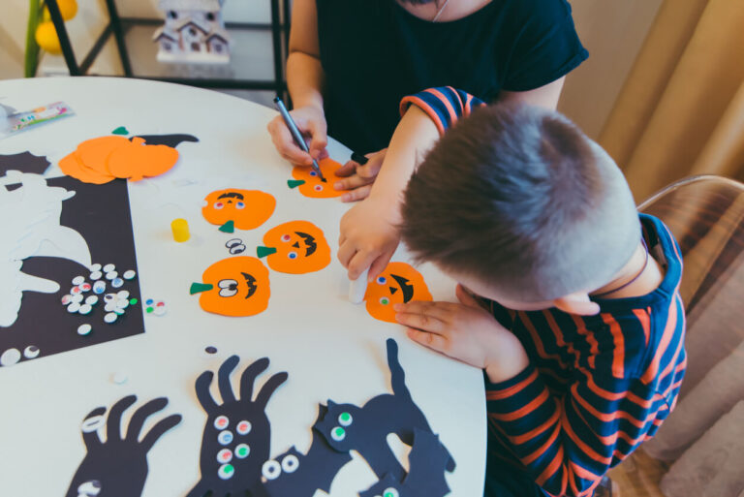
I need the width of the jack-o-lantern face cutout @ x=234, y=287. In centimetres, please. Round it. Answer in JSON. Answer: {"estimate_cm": 8}
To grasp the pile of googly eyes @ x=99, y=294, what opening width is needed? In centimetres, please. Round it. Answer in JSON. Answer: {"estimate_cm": 8}
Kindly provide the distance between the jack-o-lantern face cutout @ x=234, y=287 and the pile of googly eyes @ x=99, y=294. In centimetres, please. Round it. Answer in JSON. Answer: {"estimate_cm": 14}
